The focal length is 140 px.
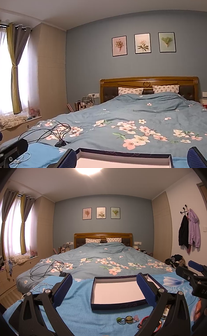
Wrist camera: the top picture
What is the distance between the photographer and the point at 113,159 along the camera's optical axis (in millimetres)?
362

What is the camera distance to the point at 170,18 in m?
2.143

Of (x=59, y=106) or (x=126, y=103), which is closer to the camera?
(x=126, y=103)

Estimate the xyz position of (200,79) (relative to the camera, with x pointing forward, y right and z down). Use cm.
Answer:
(190.9, 163.0, -15.7)

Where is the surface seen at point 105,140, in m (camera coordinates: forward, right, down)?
(0.629, 0.002, 0.278)

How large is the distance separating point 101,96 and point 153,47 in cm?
134.6

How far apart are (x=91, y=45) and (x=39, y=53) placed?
110.3cm

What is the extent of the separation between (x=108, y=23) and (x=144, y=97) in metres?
1.751

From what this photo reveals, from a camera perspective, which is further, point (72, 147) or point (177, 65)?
point (177, 65)

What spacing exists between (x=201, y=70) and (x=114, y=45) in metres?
1.683

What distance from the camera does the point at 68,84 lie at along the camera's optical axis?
311.9 cm

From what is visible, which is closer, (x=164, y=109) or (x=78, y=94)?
(x=164, y=109)

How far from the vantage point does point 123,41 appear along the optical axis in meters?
2.538

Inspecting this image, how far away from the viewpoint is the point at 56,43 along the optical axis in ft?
9.425

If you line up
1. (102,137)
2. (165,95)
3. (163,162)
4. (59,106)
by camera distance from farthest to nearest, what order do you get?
(59,106) → (165,95) → (102,137) → (163,162)

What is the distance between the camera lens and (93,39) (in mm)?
2839

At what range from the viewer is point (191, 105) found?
60.97 inches

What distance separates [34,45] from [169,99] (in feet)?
8.822

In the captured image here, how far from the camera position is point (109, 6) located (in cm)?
225.6

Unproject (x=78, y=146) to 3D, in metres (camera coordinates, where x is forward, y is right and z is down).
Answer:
(0.612, -0.132, 0.299)

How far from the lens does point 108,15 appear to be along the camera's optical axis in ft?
8.650

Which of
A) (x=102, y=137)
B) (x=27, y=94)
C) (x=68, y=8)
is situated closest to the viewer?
(x=102, y=137)

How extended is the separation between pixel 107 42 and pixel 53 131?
7.012ft
